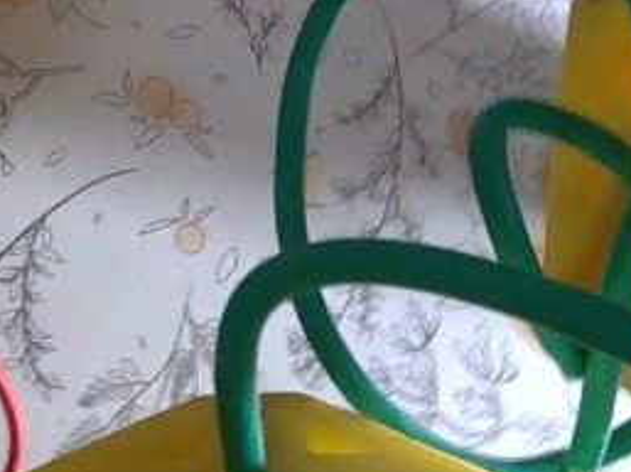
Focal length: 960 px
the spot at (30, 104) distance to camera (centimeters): 25.0
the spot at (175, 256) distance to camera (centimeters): 25.5
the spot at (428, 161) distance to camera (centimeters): 30.3
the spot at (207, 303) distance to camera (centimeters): 25.4
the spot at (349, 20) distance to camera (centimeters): 30.8
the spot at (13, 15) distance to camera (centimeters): 25.6
